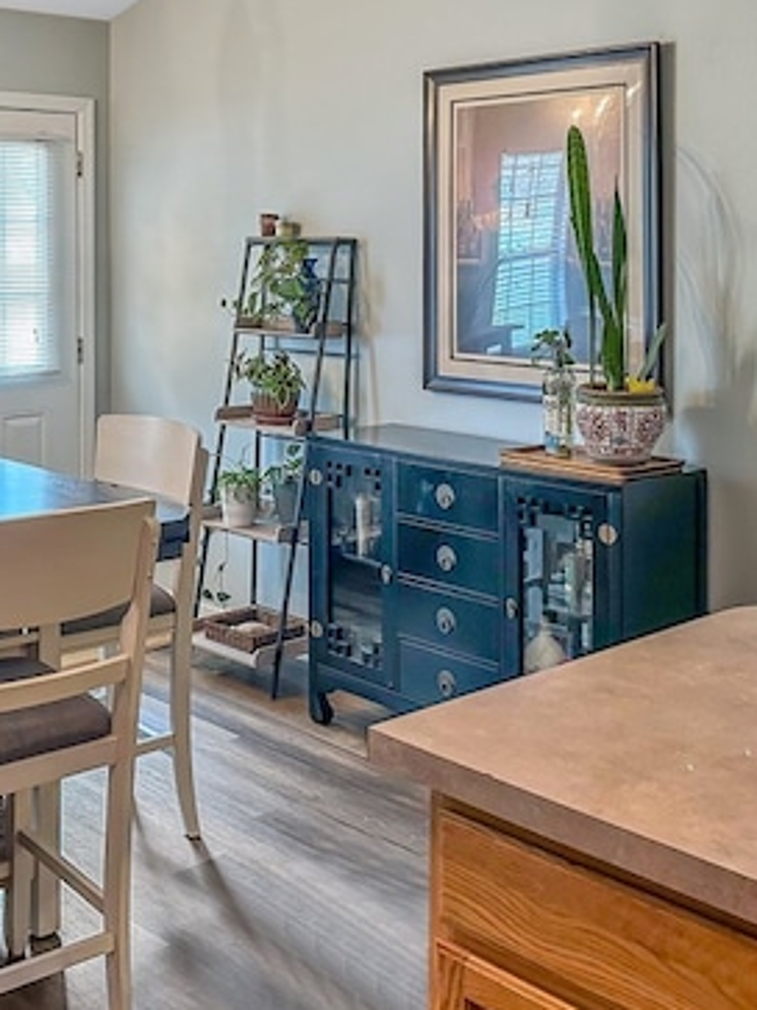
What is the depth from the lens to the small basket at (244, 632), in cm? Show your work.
Edges: (204, 637), (303, 619)
Physical size across the line of sight ~ 34.1 cm
Size in pixels = sqrt((303 - 204)**2 + (637 - 619)**2) = 101 px
Focal length ~ 1330 px
Depth = focal length * physical size / size in pixels = 1330 * 34.1 / 101 = 449.0 cm
